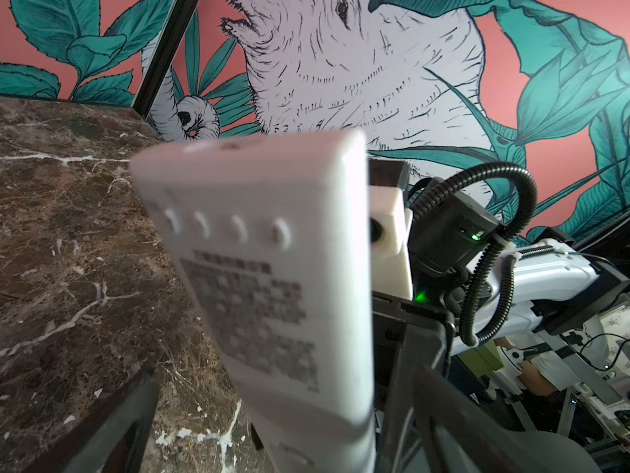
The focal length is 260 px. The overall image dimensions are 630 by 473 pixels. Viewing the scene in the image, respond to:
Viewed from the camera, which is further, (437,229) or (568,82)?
(568,82)

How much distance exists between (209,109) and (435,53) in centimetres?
53.8

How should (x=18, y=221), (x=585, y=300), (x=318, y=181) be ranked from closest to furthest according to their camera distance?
(x=318, y=181)
(x=18, y=221)
(x=585, y=300)

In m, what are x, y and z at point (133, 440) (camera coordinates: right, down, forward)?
(-0.056, 0.059, 0.077)

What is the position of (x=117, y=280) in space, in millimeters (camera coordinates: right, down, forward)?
(-269, 56, 333)

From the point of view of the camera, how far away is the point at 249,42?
61.0 cm

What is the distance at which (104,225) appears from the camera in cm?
36.7

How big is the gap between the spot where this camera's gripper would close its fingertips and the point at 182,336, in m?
0.320

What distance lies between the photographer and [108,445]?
0.213ft

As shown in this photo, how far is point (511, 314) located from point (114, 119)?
0.818m

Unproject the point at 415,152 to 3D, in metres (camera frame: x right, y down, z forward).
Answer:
(0.223, -0.179, 0.630)

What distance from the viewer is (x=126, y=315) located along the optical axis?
0.314 meters

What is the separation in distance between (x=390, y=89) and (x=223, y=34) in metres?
0.418

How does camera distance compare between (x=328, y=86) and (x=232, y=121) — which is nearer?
(x=328, y=86)

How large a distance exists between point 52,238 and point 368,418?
1.378 feet

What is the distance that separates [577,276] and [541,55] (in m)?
0.416

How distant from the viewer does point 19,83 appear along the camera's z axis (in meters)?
0.415

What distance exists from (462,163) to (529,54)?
20.3 centimetres

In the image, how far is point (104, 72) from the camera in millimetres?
544

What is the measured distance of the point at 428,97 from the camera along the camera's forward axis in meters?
0.589

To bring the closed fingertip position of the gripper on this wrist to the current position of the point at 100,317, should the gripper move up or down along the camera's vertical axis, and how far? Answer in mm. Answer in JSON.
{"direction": "down", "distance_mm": 44}

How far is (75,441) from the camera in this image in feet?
0.190

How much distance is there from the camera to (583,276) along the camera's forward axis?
13.96 inches

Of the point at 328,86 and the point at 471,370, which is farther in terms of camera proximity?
the point at 471,370

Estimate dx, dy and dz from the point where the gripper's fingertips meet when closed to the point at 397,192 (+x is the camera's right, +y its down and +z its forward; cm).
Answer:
(5.2, -6.8, 4.0)

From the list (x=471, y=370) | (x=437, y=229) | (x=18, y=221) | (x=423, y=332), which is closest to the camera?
(x=423, y=332)

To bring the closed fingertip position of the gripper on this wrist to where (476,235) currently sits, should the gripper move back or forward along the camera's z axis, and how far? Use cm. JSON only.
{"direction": "forward", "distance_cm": 11.4}
